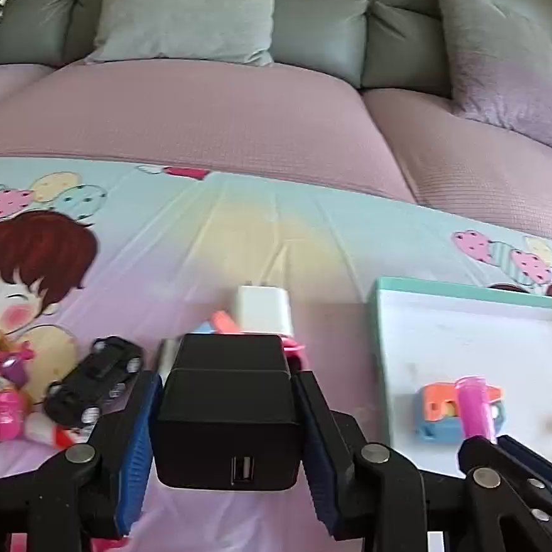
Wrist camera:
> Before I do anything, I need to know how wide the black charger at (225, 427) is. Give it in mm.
40mm
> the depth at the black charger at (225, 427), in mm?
96mm
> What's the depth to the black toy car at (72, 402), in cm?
20.6cm
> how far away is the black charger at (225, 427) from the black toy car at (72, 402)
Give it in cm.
14.4cm
